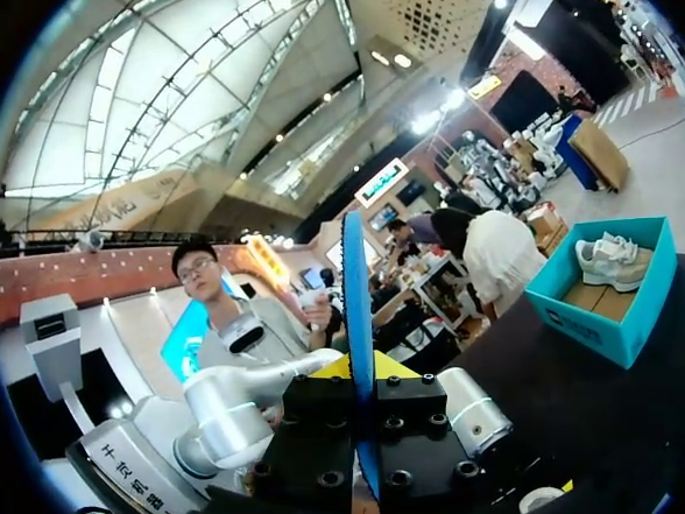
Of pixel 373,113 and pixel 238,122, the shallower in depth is pixel 238,122.
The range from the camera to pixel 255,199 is 6.12 meters.
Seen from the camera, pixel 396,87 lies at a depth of 5.08 meters.
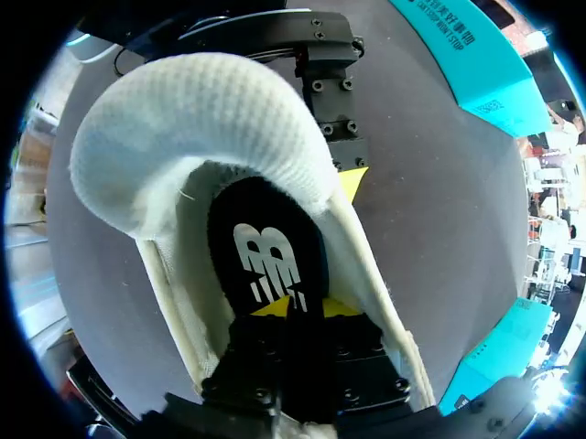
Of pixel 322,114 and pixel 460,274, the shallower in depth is pixel 322,114.
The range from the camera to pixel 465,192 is 0.17 meters.
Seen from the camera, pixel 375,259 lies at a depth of 0.15 meters.
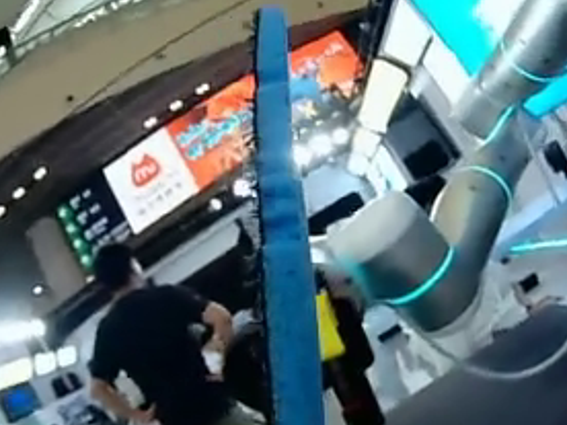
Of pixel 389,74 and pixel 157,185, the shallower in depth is pixel 389,74.
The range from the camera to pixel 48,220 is 6.69 meters.
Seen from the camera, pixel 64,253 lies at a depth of 6.58 meters.
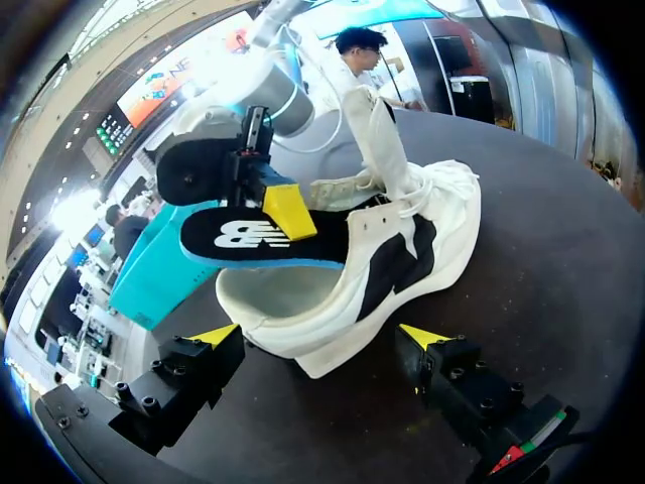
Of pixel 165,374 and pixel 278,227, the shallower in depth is pixel 165,374.
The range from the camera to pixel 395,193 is 0.14 meters.
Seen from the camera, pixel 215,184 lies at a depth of 0.18 meters.
